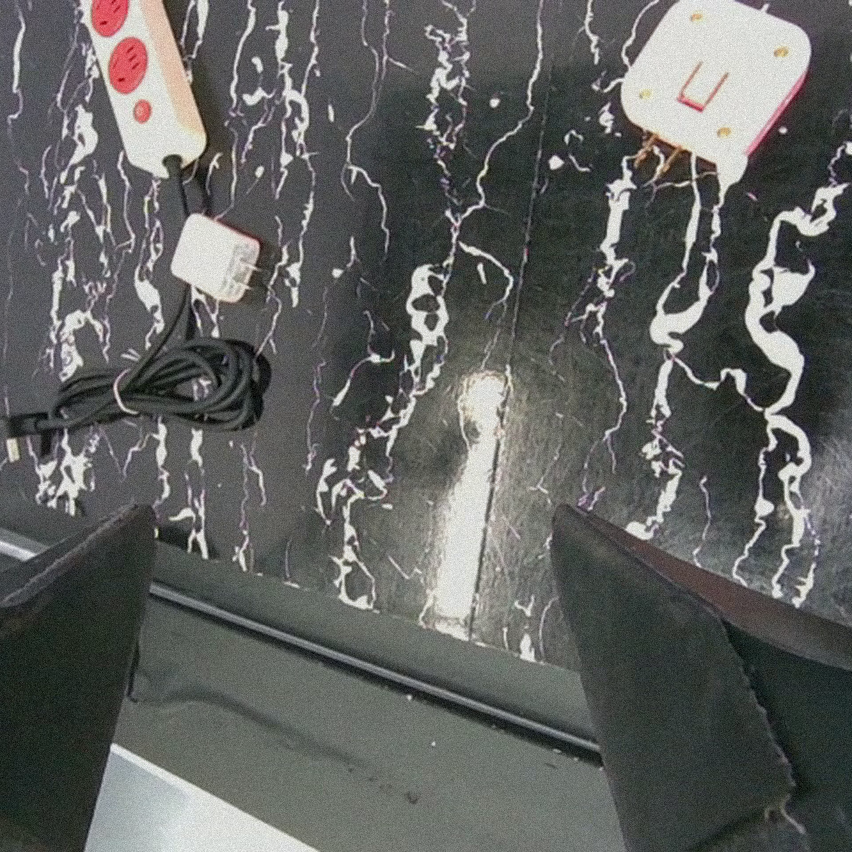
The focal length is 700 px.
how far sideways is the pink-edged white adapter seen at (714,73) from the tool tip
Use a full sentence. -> Seen from the wrist camera, the pink-edged white adapter seen at (714,73) is offset from the fingertips by 15.7 cm to the right.
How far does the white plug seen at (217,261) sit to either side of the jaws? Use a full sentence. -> Compared with the fingertips, the white plug seen at (217,261) sits off to the side by 8.4 cm to the left.
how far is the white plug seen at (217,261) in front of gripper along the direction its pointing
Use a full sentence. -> Moving straight along its axis, the tool tip reaches the level of the white plug seen at (217,261) after 27.5 cm.
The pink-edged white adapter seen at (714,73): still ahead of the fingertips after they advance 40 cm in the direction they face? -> No.
